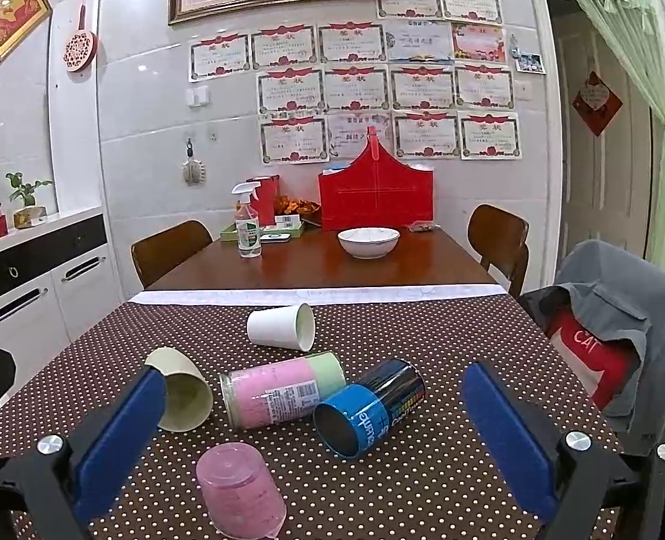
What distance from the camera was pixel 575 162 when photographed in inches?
81.03

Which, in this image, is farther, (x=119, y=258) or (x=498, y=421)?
(x=119, y=258)

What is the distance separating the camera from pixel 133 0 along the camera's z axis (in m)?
1.239

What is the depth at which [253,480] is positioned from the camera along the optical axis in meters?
0.240

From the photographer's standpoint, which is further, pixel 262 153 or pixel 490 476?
pixel 262 153

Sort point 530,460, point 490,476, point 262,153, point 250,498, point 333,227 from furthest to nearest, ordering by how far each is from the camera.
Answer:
point 262,153, point 333,227, point 490,476, point 250,498, point 530,460

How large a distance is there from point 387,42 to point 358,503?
5.032 feet

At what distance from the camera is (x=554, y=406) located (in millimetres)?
371

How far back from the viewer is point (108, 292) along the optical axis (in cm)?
159.8

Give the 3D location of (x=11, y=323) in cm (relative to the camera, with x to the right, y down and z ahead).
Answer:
(-115.7, 20.6, 95.3)

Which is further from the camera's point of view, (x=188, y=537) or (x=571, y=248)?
(x=571, y=248)

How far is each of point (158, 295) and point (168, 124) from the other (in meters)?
1.022

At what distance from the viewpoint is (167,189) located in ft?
5.067

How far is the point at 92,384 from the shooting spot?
454 millimetres

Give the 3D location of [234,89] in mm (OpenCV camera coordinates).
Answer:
(-409, -766, 1391)

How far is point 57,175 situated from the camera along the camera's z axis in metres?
1.511

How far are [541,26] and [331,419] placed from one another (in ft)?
5.778

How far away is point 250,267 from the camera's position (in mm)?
972

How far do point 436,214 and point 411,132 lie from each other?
1.174 feet

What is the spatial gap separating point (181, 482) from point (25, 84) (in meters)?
2.005

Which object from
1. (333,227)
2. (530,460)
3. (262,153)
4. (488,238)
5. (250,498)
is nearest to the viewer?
(530,460)

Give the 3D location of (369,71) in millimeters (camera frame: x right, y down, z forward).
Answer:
(159, -803, 1340)

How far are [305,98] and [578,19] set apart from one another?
6.381ft
